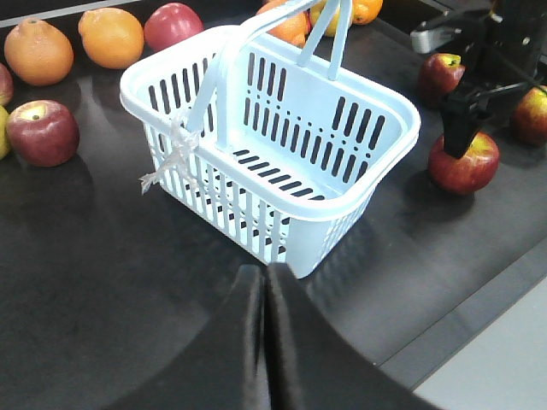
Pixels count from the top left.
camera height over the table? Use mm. ~385 mm
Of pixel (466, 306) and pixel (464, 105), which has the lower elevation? Pixel (466, 306)
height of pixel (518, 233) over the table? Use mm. ~0 mm
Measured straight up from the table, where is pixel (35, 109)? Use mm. ~64 mm
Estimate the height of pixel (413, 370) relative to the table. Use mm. ~16 mm
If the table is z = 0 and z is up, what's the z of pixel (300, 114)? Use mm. ~81 mm
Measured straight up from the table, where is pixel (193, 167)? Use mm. ~91 mm
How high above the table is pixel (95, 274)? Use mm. ~0 mm
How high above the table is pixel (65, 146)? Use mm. ~32 mm
